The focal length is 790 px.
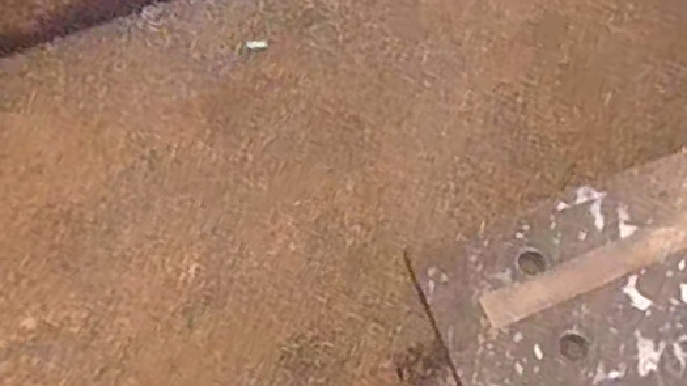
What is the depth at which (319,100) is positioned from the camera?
5.702ft

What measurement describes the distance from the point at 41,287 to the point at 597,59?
1282 millimetres

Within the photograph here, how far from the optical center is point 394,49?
71.38 inches

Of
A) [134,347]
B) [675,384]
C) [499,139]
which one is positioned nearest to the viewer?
[675,384]

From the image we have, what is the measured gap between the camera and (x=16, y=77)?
1.763 meters

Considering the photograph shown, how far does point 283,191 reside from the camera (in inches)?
64.60

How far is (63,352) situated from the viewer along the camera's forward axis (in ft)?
4.921

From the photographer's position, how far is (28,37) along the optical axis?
1787 mm

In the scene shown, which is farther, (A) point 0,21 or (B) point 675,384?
(A) point 0,21

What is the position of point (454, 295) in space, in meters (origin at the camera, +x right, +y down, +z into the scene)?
(0.097, 0.089, 0.692)

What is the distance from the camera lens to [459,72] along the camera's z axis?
1.772 m

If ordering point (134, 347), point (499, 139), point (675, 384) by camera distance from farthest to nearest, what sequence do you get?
point (499, 139) > point (134, 347) > point (675, 384)

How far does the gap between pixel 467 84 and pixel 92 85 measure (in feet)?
2.734

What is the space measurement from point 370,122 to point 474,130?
22.4 cm

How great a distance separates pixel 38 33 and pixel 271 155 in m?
0.614

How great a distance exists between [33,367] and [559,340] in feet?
3.680

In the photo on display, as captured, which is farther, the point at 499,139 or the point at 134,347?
the point at 499,139

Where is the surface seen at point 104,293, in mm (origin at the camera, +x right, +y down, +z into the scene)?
(-463, 195, 1558)

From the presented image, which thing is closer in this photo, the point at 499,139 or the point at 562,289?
the point at 562,289

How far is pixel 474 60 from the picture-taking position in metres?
1.790

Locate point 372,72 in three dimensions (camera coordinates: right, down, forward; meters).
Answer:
(0.065, -0.272, 1.783)

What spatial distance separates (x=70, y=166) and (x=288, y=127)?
463 mm

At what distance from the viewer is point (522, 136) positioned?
5.503 ft
